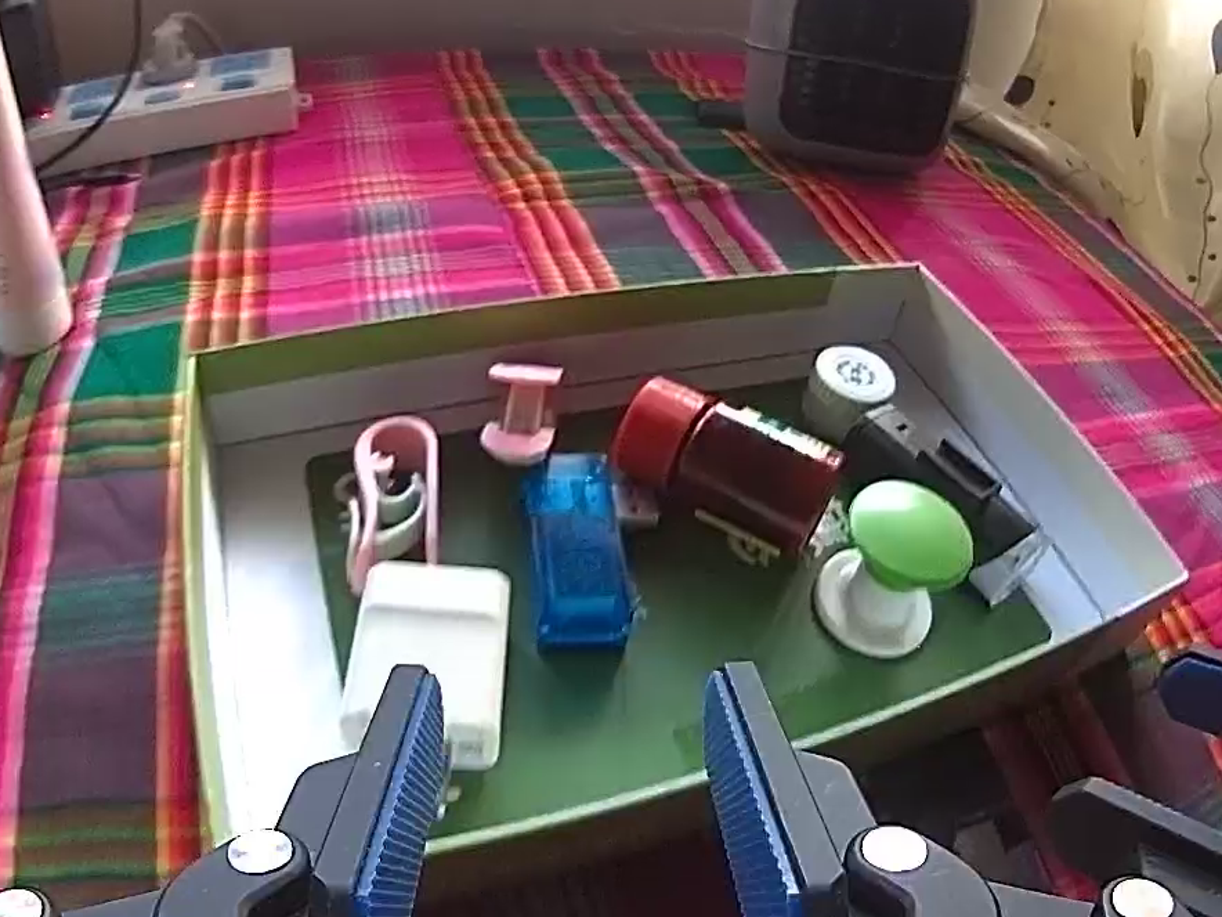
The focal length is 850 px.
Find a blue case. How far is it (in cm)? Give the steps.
Pixel: (581, 578)
Endpoints: (531, 556), (623, 547)
Size in the image = sqrt((623 - 531)^2 + (556 - 547)^2) = 92 px
Physical size ≈ 2.2 cm
Distance from the camera = focal length * physical size / size in the image = 850 * 2.2 / 92 = 20.3 cm
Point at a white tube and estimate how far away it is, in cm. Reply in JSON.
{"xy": [4, 228], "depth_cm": 22.7}
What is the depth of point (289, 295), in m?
0.294
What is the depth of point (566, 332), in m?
0.249
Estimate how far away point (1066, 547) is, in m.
0.229
